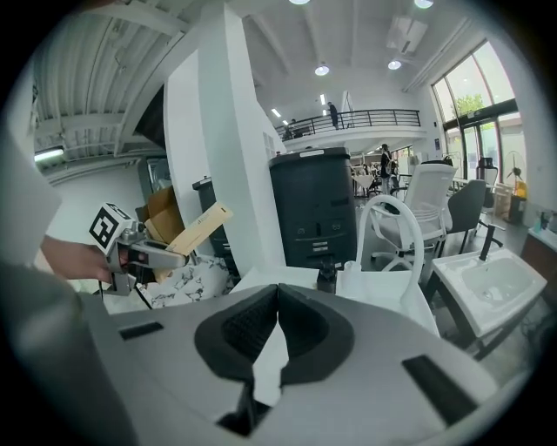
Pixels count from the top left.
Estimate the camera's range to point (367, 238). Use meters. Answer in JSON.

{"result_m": 1.514}

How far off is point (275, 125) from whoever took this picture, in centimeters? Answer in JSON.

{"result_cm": 480.8}

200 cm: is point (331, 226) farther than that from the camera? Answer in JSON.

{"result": false}

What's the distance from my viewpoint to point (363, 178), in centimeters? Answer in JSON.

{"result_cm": 343.5}

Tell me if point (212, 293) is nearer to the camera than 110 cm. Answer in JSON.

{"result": true}

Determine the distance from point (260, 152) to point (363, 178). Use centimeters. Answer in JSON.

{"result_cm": 396.0}

